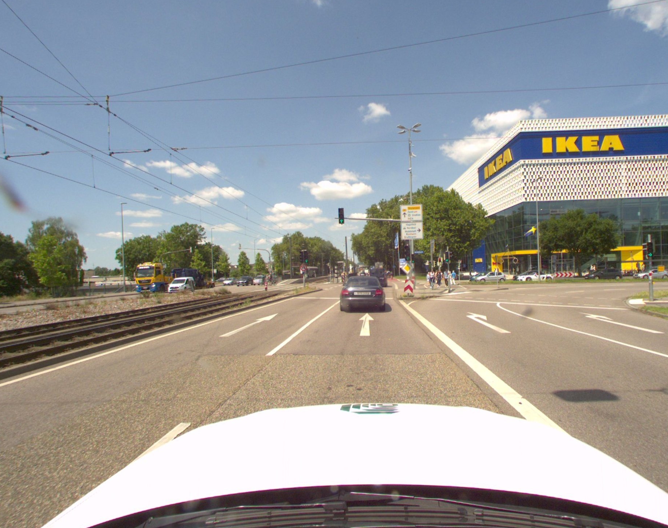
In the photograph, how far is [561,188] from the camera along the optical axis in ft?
228

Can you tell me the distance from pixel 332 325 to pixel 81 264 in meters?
80.5

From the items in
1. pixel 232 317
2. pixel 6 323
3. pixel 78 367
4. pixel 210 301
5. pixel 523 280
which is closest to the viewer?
pixel 78 367

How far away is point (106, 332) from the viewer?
39.6 feet

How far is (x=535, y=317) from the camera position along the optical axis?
1122 centimetres

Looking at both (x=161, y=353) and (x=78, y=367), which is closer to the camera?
(x=78, y=367)

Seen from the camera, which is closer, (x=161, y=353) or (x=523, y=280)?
(x=161, y=353)

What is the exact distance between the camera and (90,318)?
15964 mm

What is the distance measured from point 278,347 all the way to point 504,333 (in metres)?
5.23

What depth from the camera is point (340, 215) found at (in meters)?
25.4

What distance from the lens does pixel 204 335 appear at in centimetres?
916

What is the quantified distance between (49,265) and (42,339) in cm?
3822

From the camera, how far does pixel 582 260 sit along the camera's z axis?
179ft

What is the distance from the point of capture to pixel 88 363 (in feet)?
21.7

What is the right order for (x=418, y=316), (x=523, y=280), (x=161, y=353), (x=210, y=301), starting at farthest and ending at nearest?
(x=523, y=280) > (x=210, y=301) > (x=418, y=316) > (x=161, y=353)

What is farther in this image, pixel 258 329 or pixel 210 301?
pixel 210 301

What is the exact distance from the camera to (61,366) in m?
6.46

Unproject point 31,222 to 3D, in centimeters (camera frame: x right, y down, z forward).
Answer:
(-5744, -787, 7352)

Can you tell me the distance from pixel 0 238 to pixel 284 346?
7899cm

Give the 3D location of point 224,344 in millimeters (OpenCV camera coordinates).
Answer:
(-2330, 1732, 7879)

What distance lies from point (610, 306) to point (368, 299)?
38.5 feet

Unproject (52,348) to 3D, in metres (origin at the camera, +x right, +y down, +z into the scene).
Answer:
(-7.06, 2.12, 9.60)

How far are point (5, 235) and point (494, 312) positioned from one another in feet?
264
